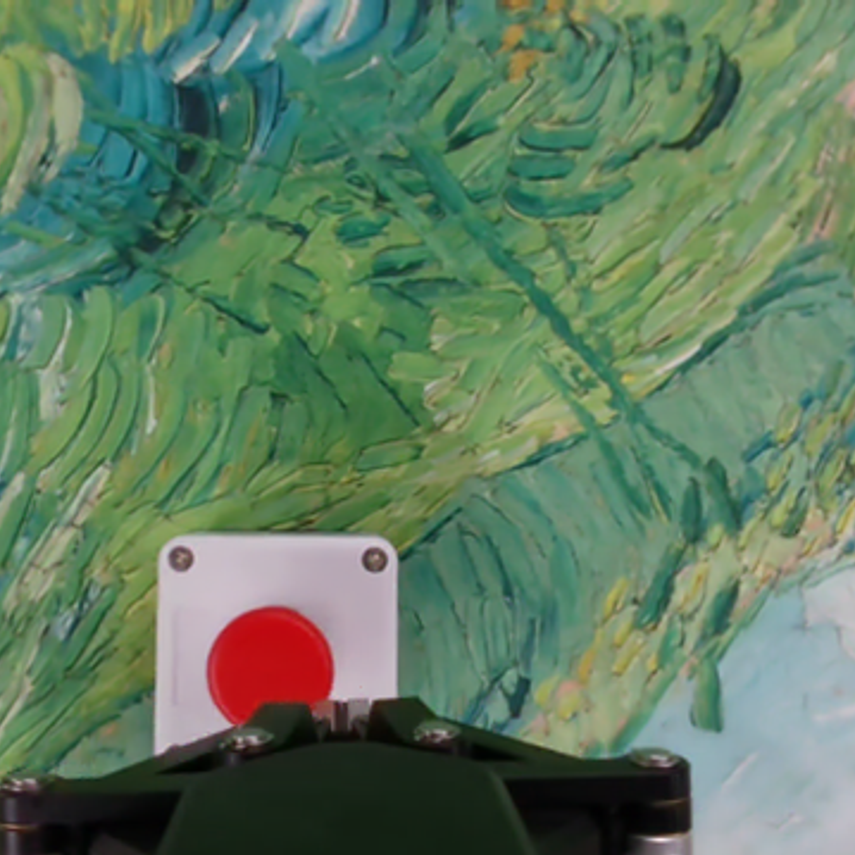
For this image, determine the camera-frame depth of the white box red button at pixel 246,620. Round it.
0.30 metres
